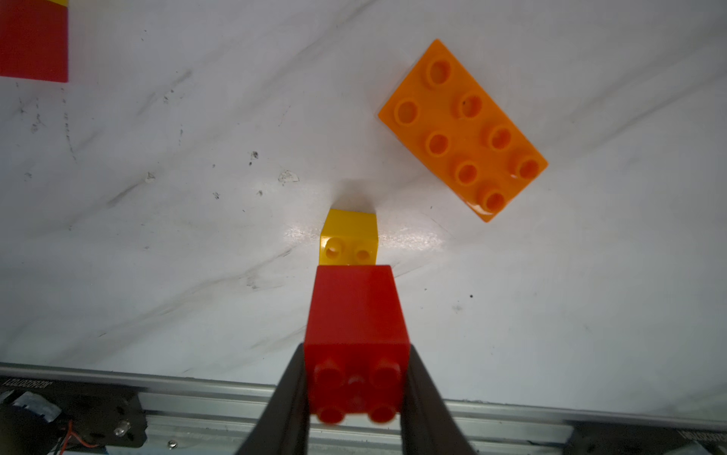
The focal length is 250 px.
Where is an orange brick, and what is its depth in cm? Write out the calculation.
Pixel: (443, 116)
Edge pixels: (406, 76), (516, 194)
Apparent span = sqrt((516 - 406)**2 + (194 - 76)**2) = 161 px
Real span ~ 6.1 cm
Distance = focal length * real span / apparent span = 250 * 6.1 / 161 = 9.5 cm
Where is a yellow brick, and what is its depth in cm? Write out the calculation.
Pixel: (349, 234)
Edge pixels: (320, 236), (377, 240)
Apparent span = sqrt((377 - 320)**2 + (240 - 236)**2) = 57 px
Real span ~ 3.0 cm
Distance = focal length * real span / apparent span = 250 * 3.0 / 57 = 13.2 cm
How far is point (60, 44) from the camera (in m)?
0.141
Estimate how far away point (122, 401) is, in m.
0.232
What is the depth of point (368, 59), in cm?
14.2
